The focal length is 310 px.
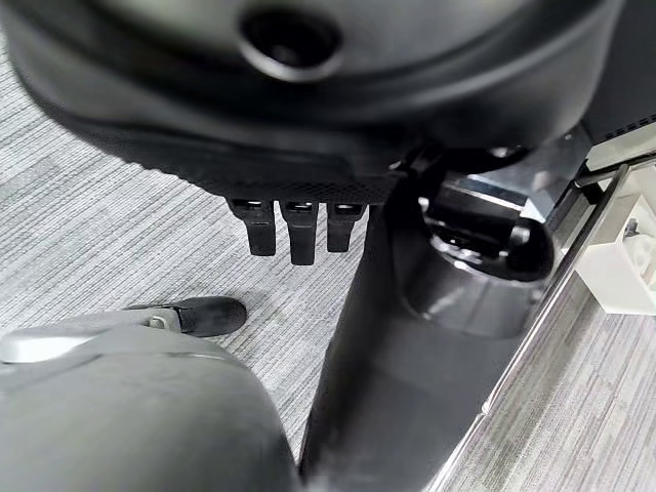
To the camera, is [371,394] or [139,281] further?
[139,281]

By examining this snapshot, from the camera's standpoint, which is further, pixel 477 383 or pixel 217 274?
pixel 217 274

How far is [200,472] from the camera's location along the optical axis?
9.8cm

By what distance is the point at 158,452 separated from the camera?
0.317ft

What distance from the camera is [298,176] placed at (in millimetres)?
67

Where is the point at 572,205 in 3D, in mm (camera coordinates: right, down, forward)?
(624, -143, 846)

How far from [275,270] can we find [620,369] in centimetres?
102.3

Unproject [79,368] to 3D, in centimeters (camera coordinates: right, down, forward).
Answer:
(-12.1, 5.1, 14.2)

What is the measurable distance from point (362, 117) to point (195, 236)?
58.5cm

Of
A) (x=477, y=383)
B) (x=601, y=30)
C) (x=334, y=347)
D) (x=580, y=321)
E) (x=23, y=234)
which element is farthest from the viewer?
(x=580, y=321)

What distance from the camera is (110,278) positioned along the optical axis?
1.729 feet

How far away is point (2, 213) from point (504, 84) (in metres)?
0.716

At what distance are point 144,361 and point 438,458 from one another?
140mm

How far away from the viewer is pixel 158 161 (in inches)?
2.46

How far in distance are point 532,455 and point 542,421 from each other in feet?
0.278

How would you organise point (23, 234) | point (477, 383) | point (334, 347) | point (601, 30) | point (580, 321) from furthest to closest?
point (580, 321), point (23, 234), point (334, 347), point (477, 383), point (601, 30)

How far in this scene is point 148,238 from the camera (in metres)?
0.545

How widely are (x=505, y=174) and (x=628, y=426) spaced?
1.278 metres

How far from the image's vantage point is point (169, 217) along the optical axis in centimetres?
55.6

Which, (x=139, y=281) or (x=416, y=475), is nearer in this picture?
(x=416, y=475)

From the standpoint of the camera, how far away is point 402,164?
6.1 cm

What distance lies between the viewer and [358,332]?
2.83 inches

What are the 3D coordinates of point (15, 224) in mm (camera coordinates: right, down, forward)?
(-522, -53, 490)
